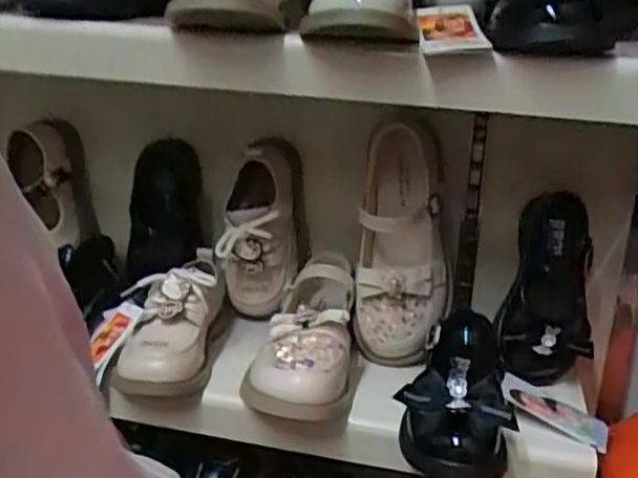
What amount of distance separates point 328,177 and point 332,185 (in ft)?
0.047

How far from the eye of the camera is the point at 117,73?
1.758ft

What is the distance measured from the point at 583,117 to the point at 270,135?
1.294ft

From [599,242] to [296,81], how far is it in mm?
347

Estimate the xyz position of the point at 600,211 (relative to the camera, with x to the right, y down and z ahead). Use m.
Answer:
(0.263, -0.026, 0.635)

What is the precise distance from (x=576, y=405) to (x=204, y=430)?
32.6 cm

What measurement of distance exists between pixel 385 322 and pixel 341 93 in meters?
0.232

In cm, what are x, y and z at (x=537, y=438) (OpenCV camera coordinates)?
(17.3, 15.8, 53.9)

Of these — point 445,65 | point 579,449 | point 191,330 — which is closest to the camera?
point 445,65

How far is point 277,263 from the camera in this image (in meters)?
0.698

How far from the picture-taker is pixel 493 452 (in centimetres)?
48.7

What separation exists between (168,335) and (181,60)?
0.241 meters

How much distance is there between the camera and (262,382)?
0.549 metres

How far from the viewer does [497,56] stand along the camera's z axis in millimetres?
460

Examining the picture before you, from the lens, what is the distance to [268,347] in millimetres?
590

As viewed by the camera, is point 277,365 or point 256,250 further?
point 256,250

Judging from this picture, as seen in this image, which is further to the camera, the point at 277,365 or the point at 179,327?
the point at 179,327

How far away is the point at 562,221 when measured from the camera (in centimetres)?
60.3

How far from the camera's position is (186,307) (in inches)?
24.35

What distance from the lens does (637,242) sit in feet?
2.099

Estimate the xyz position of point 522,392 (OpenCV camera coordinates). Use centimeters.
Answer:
(17.0, 12.9, 57.2)

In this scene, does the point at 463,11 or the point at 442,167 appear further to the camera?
the point at 442,167

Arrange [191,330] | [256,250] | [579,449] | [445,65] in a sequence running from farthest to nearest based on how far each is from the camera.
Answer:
[256,250], [191,330], [579,449], [445,65]
